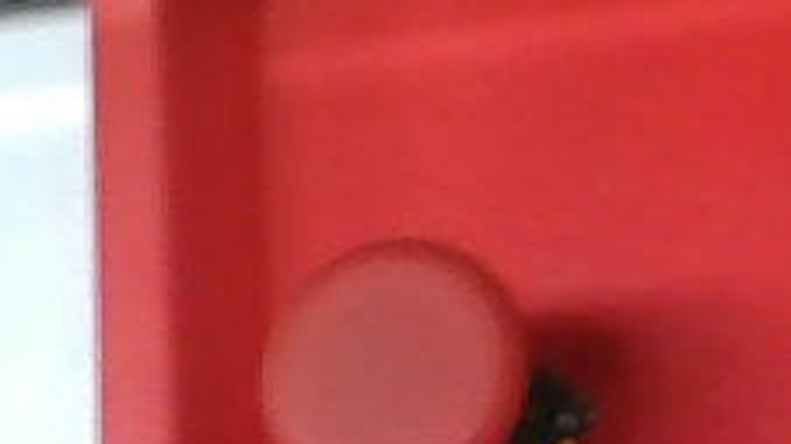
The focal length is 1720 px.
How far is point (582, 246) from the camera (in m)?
0.33
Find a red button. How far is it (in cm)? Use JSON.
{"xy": [400, 351], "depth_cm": 25.0}
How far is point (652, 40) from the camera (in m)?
0.34
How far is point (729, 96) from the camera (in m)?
0.33
